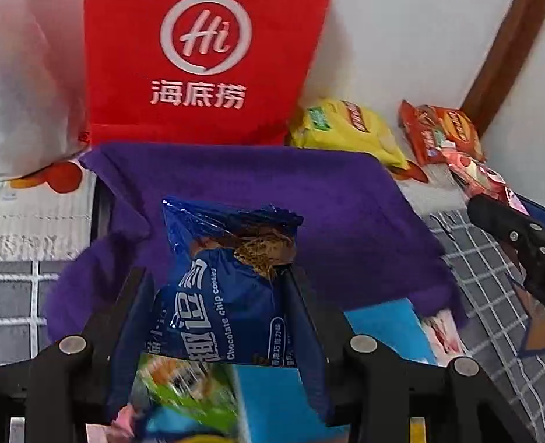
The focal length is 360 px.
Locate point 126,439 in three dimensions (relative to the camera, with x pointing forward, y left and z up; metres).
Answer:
(0.174, 0.081, -0.135)

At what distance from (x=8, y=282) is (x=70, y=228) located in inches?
3.27

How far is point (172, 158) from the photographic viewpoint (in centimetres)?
35.7

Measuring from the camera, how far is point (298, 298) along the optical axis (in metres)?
0.099

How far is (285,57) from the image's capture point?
0.335 meters

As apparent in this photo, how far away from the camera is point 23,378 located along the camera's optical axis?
0.060 m

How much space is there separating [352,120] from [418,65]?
0.631ft

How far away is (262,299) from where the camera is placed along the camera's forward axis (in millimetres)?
106

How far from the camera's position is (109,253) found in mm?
255

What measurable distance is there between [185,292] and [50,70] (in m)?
0.312

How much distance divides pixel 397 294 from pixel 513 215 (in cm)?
17.8

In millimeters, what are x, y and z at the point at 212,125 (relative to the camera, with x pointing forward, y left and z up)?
(371, 63, 103)

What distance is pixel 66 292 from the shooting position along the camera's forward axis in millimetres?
216

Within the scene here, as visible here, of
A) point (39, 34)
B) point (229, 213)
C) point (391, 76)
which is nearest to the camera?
point (229, 213)

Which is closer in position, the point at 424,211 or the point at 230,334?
the point at 230,334

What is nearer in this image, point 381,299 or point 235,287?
point 235,287

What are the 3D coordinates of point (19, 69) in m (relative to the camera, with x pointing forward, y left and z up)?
(0.233, 0.217, 0.130)

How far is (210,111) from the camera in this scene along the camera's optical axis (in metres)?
0.359

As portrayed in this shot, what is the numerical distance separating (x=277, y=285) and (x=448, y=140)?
0.574m

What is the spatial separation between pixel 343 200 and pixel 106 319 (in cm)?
36.6

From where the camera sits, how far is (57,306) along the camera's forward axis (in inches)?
8.31

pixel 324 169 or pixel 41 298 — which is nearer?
pixel 41 298

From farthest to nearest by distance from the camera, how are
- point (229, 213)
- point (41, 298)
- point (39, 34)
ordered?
point (39, 34)
point (41, 298)
point (229, 213)
